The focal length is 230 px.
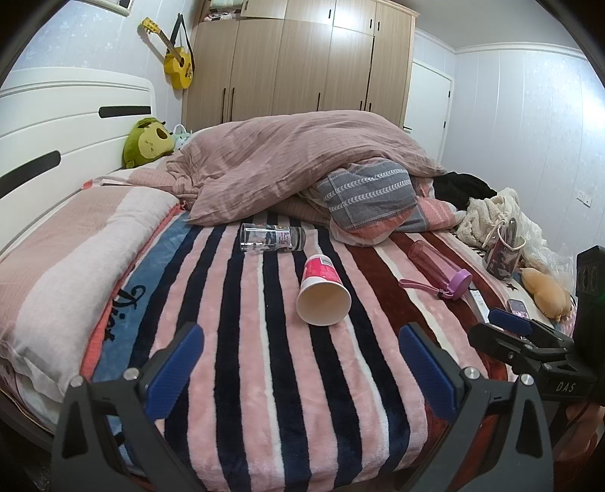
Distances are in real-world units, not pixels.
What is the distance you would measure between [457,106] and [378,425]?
3.57 metres

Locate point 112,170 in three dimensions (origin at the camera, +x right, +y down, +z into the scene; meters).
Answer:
(-0.850, -0.385, 0.732)

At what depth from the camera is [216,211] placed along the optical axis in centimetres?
59.4

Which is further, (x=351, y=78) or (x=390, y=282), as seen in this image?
(x=351, y=78)

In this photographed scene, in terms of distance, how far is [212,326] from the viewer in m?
0.32

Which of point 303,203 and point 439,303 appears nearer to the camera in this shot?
point 439,303

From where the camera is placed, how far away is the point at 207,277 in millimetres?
416

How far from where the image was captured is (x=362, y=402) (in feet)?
0.83

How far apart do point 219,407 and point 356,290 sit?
12.28 inches

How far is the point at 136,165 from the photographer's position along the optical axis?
0.83 meters

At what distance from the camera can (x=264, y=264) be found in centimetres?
48.7

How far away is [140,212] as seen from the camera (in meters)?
0.47

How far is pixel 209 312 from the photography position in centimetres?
34.4

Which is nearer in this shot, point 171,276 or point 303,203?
point 171,276

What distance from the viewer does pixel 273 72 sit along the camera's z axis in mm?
1599

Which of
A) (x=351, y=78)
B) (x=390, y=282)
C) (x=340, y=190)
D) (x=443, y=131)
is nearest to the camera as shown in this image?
(x=390, y=282)

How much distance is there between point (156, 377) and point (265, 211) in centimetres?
71.7

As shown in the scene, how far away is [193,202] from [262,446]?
27.11 inches

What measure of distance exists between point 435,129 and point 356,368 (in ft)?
11.27

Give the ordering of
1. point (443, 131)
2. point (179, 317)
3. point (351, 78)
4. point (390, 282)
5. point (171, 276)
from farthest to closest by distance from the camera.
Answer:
point (443, 131)
point (351, 78)
point (390, 282)
point (171, 276)
point (179, 317)

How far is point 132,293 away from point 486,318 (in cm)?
69.4

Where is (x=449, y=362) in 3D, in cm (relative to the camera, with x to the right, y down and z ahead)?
(5.7, 4.1, 7.0)

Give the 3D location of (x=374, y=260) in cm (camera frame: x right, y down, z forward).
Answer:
(17.4, 1.0, 53.4)
